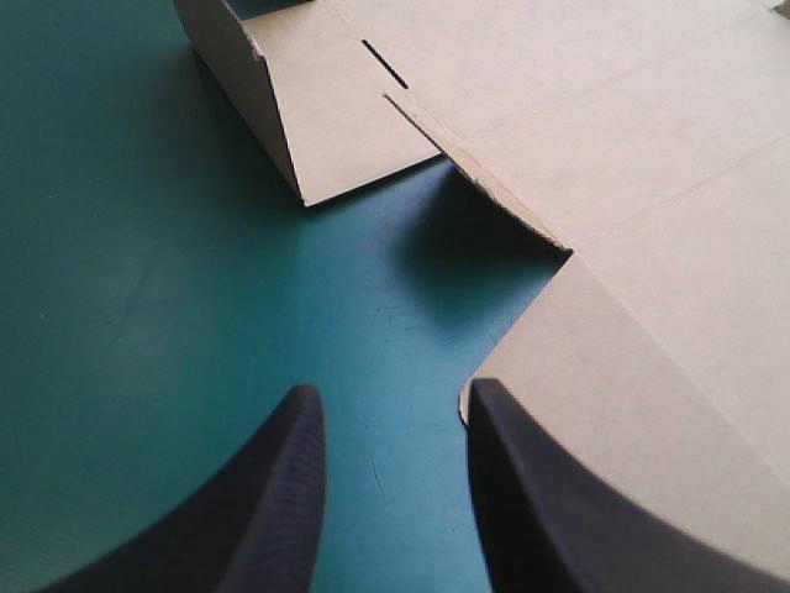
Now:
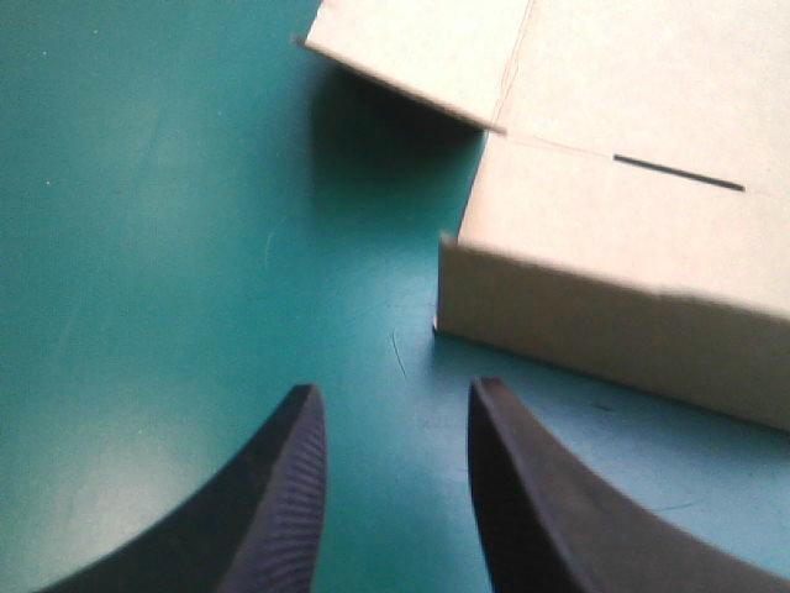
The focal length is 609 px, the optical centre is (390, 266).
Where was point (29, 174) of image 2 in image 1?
[24, 308]
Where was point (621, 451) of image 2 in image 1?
hidden
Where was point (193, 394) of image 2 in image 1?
hidden
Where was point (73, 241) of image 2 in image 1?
[61, 370]
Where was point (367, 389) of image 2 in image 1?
[346, 513]
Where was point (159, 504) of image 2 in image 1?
out of view
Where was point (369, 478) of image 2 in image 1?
out of view
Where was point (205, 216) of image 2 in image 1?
[191, 343]
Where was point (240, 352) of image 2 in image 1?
hidden
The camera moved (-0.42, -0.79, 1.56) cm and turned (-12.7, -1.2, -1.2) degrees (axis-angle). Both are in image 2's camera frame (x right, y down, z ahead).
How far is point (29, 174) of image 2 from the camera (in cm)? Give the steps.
In image 1: (24, 308)
Lens distortion: small
Without the rotation = (24, 308) rotated by (12.7, 1.2, 1.2) degrees = (38, 165)
Shift in x = 38 - 29 = 9 px, too small to triangulate
Depth: about 29.1 cm
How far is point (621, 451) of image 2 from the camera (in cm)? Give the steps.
In image 1: hidden, so can't triangulate
Depth: about 24.0 cm
